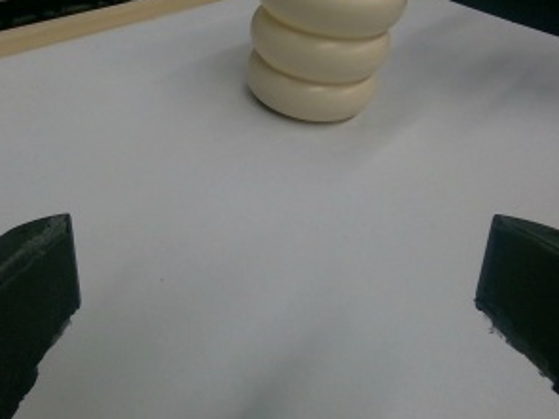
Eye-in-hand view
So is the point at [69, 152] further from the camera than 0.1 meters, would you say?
Yep.
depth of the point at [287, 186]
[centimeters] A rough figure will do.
26
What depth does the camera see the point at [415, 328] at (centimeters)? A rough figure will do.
21
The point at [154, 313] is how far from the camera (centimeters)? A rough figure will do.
19
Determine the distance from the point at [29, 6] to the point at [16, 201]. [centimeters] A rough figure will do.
201
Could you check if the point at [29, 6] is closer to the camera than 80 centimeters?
Nope.
